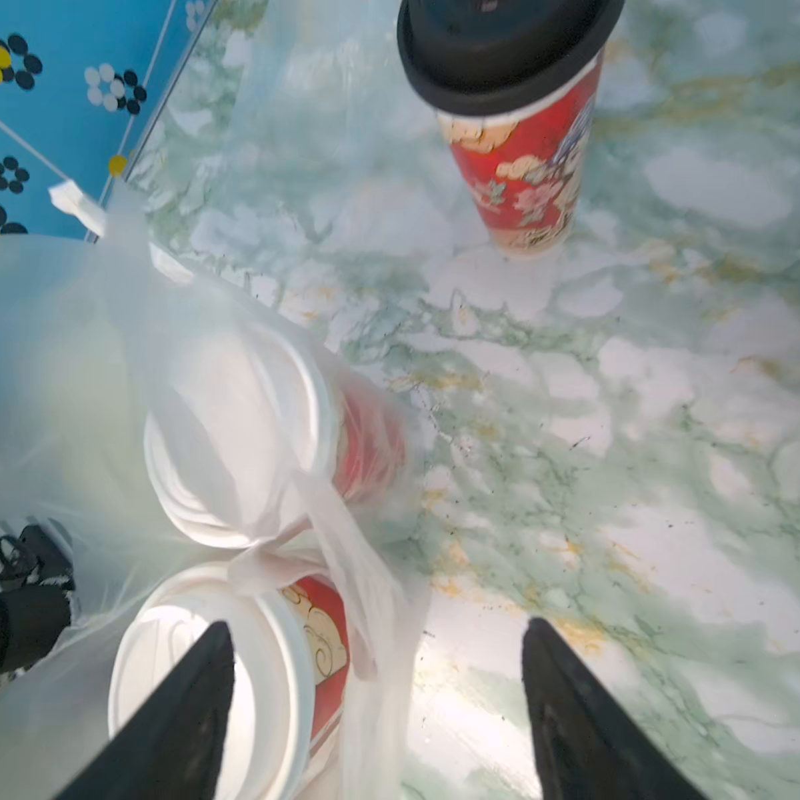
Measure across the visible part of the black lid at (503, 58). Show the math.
True size ≈ 7.4 cm
Edges: (401, 58), (592, 58)
Size in pixels = 592 − 401 = 191 px
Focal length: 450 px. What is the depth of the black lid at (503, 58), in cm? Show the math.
Depth = focal length × true size ÷ size in pixels = 450 × 7.4 ÷ 191 = 17.4 cm
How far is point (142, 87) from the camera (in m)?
0.532
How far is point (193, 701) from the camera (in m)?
0.075
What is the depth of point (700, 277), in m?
0.280
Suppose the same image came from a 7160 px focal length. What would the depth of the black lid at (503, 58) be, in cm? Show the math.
Depth = focal length × true size ÷ size in pixels = 7160 × 7.4 ÷ 191 = 277.4 cm
